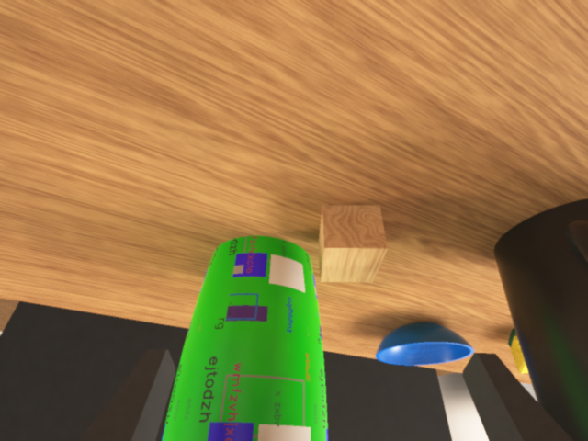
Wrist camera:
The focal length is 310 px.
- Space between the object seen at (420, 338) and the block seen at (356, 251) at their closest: 0.145 m
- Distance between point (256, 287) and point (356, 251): 0.058 m
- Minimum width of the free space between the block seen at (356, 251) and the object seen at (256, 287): 0.009 m
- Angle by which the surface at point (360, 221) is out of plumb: 0 degrees
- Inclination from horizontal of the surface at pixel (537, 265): 85 degrees
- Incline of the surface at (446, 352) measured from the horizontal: 58 degrees
